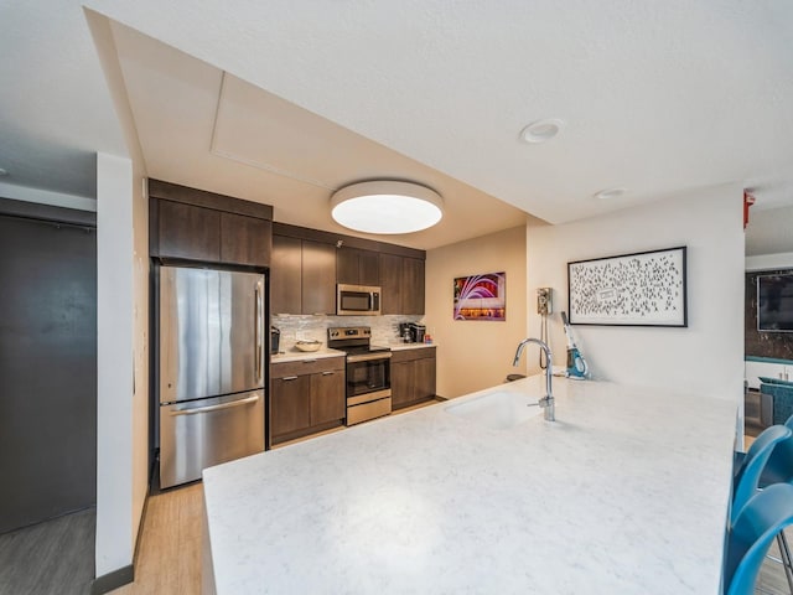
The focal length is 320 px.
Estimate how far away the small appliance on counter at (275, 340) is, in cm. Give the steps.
Edge pixels: (274, 326), (274, 354)
True span ≈ 30.9 cm
Span in pixels = 354 − 326 = 28 px
Depth = focal length × true span ÷ span in pixels = 320 × 30.9 ÷ 28 = 353.1 cm
